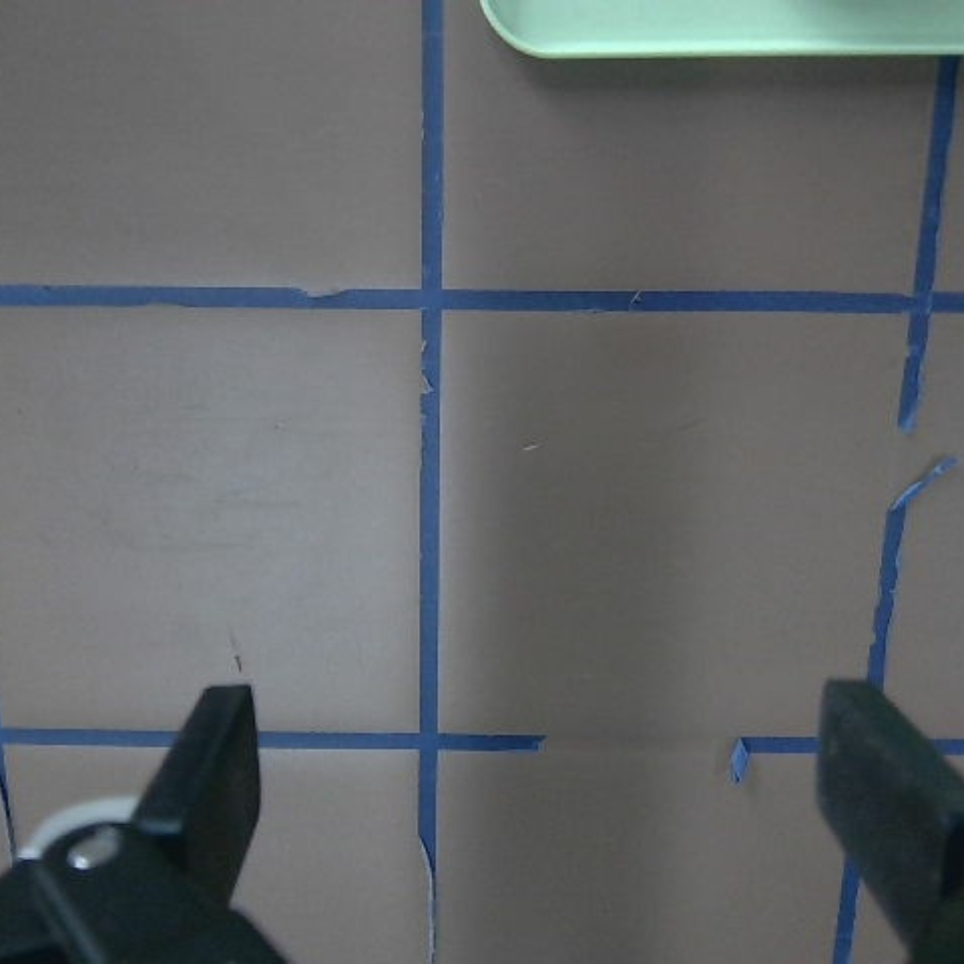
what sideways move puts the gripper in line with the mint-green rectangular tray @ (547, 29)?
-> 0.7 in right
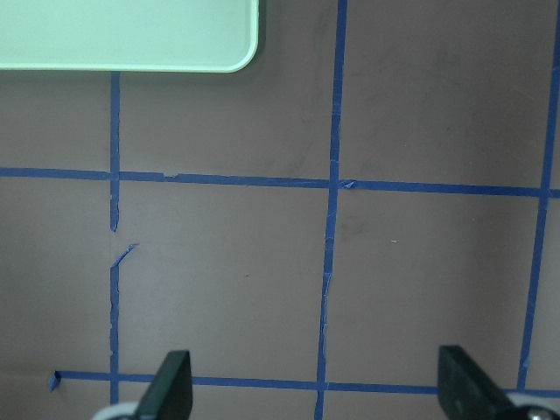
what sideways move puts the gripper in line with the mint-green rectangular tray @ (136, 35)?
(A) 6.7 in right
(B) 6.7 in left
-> B
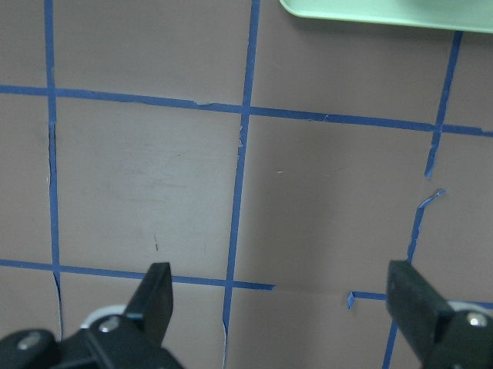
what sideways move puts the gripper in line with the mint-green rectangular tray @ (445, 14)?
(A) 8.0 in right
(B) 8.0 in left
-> A
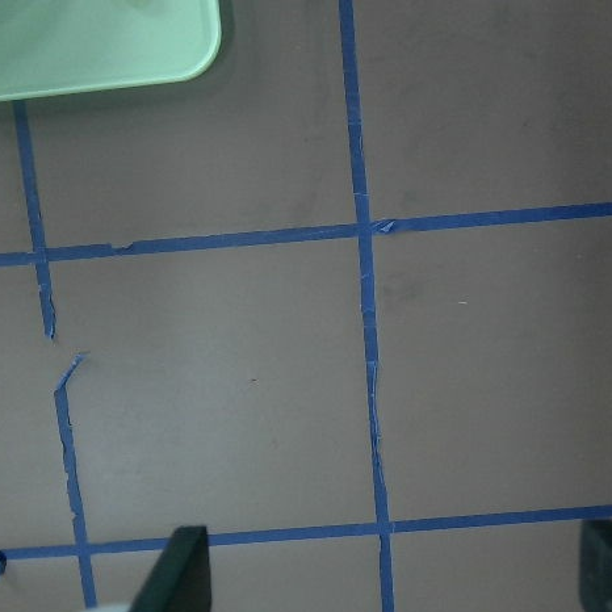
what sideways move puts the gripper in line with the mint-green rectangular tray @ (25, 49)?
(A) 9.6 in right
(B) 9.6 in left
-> B
